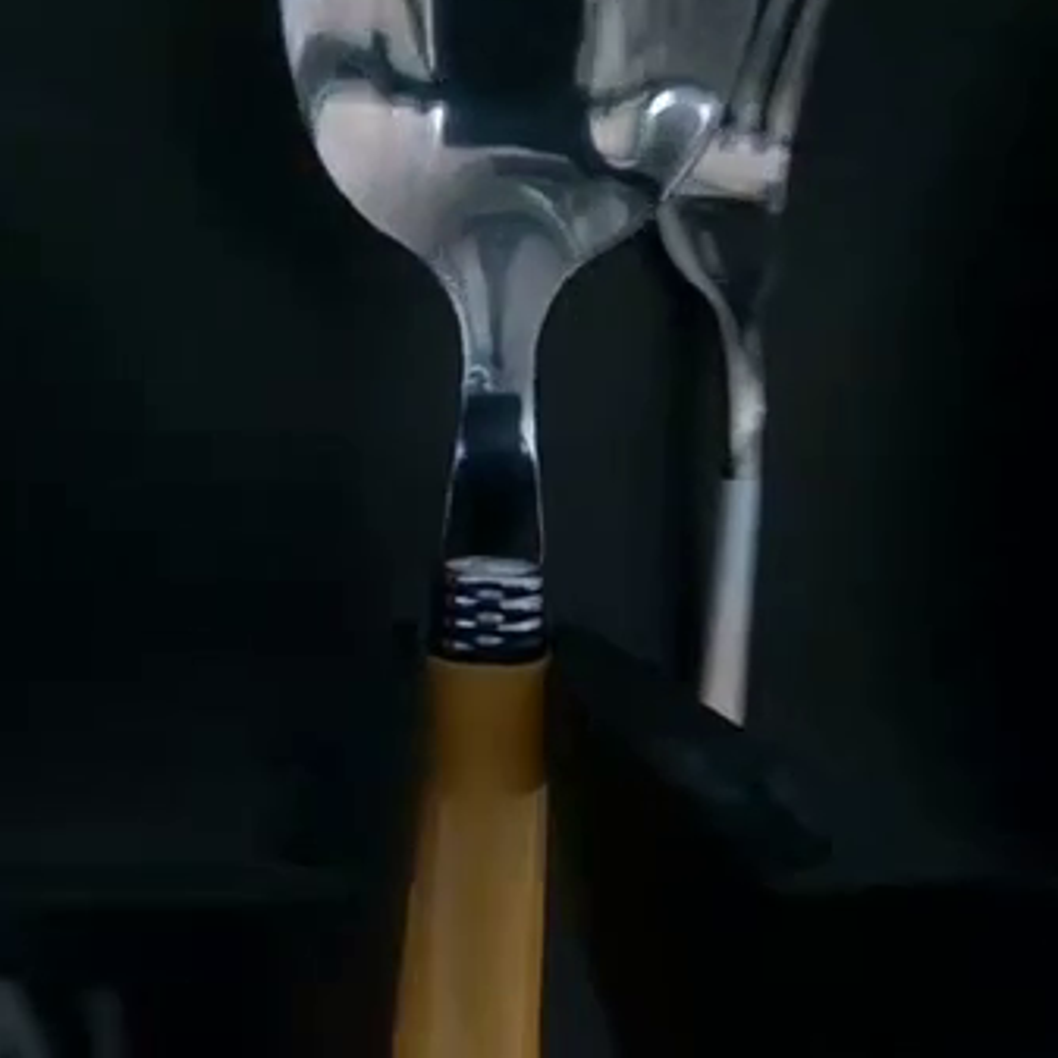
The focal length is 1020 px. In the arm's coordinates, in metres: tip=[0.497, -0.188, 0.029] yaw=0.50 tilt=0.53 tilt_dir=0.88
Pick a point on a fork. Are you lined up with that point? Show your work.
Fork: at (745, 400)
Going straight down, the gripper lands at: (413, 637)
Offset right in the picture: about 0.049 m
Offset up in the picture: about 0.028 m
Picture right, in the arm's axes = (cos(yaw), sin(yaw)) = (cos(0.50), sin(0.50)) = (0.878, 0.479)
Picture up, in the arm's axes = (-sin(yaw), cos(yaw)) = (-0.479, 0.878)
Move = offset right * picture right + offset up * picture up = 0.049 * (0.878, 0.479) + 0.028 * (-0.479, 0.878) = (0.030, 0.048) m
Target = tip + move = (0.497, -0.188) + (0.030, 0.048) = (0.527, -0.140) m
Distance to move = sqrt(0.030^2 + 0.048^2) = 0.057 m
Lined up (within 0.02 m)? 0.057 >= 0.02, so no
